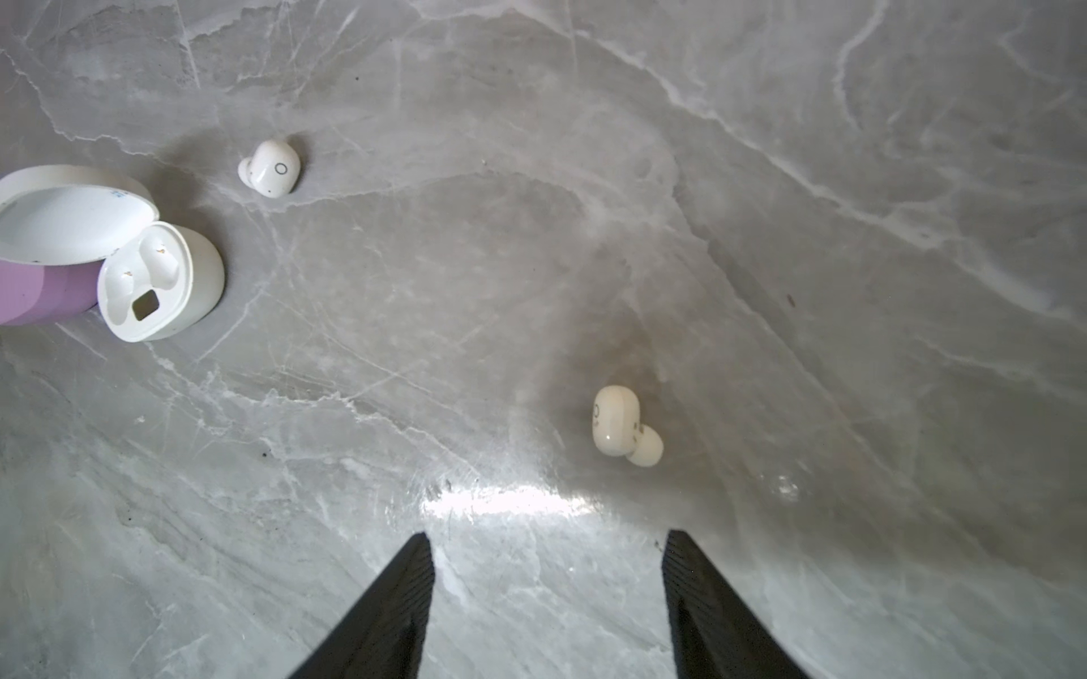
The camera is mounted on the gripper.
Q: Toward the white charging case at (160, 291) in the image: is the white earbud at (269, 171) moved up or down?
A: Down.
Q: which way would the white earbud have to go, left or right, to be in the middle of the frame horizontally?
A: Right.
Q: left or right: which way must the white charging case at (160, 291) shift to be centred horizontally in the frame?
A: Right.
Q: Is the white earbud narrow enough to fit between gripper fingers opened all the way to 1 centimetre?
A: No.
